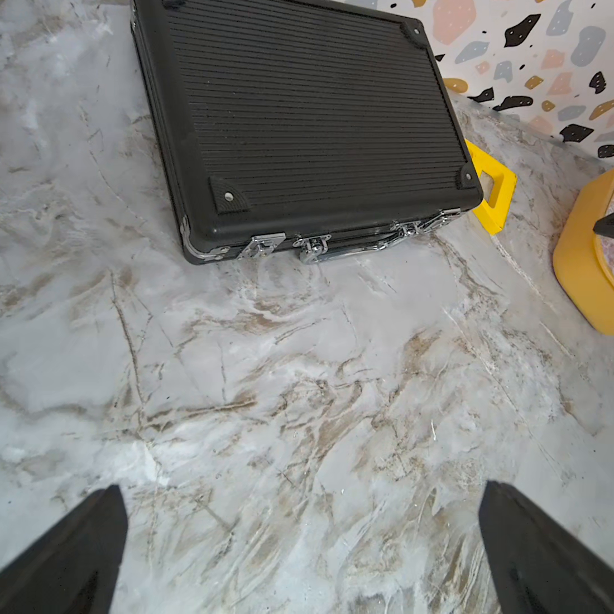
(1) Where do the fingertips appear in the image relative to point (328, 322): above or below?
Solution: below
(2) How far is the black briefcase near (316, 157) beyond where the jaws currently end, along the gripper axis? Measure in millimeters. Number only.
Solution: 237
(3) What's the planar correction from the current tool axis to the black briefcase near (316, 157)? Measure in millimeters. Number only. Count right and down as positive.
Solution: 9, -45
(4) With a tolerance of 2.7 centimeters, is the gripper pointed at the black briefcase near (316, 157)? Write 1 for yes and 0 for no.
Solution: 0
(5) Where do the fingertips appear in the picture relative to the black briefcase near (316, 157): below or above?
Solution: below
